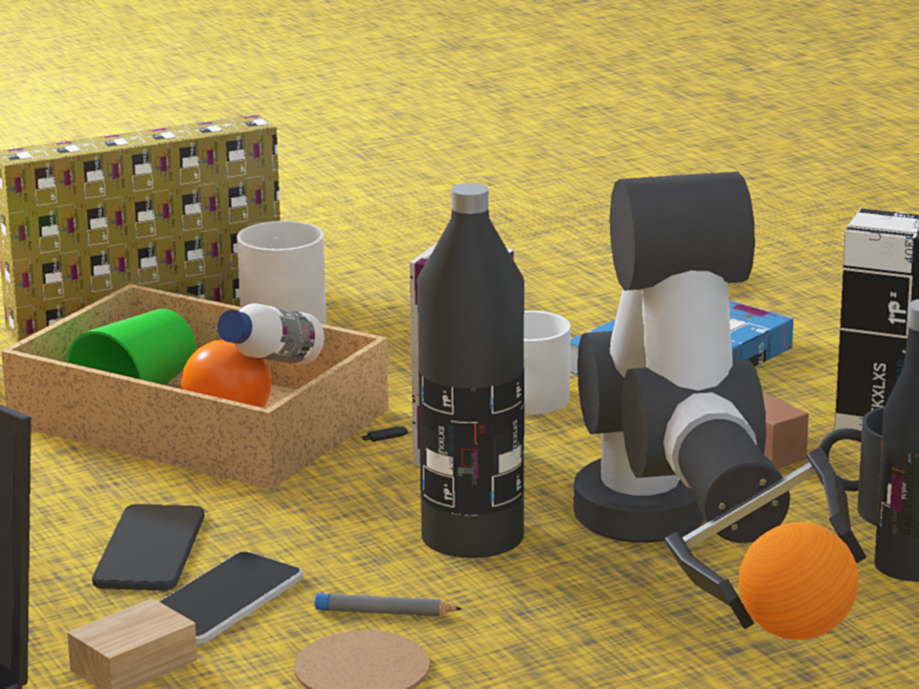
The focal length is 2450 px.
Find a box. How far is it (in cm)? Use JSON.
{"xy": [131, 215], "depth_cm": 250.3}
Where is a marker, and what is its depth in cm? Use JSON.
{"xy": [383, 605], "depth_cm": 195.7}
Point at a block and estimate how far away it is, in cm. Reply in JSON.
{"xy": [132, 646], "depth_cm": 185.1}
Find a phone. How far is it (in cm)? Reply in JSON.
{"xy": [148, 547], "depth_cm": 205.7}
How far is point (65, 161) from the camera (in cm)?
245.3
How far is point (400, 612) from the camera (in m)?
1.958
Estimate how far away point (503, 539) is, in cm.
205.5
